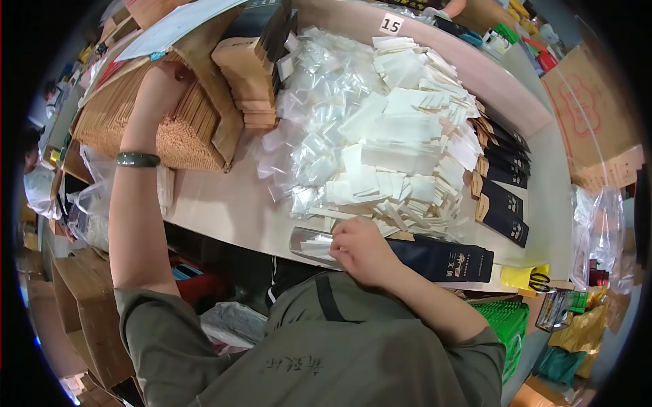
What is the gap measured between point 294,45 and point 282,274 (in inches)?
21.12

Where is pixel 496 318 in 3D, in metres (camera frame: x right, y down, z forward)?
(0.647, 0.403, 0.551)

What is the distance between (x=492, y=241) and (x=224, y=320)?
92.4 centimetres

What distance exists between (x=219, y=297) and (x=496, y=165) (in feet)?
4.167

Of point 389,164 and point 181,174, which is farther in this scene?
point 181,174

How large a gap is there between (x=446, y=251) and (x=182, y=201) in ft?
2.006

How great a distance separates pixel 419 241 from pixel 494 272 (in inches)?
12.79

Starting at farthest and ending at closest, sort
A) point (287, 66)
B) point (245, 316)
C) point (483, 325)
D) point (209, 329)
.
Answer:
point (245, 316)
point (209, 329)
point (287, 66)
point (483, 325)

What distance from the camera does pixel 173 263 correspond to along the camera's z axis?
31.02 inches

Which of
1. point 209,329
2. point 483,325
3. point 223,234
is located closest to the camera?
point 483,325

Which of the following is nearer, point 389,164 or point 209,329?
point 389,164

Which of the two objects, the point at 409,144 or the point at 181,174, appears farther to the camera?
the point at 181,174

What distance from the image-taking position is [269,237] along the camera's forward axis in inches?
16.82

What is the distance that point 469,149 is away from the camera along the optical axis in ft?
1.338

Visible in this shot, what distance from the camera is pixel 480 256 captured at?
395mm

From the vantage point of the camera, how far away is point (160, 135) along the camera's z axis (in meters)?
0.257

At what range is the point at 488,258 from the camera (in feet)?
1.301

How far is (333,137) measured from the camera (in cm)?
40.5

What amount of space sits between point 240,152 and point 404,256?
1.396 feet

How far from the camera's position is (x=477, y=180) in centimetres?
46.9

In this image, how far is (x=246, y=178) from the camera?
1.426ft

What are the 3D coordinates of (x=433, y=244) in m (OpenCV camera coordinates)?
(0.205, 0.058, 0.383)

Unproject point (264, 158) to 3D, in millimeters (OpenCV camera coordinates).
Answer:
(-148, -126, 430)
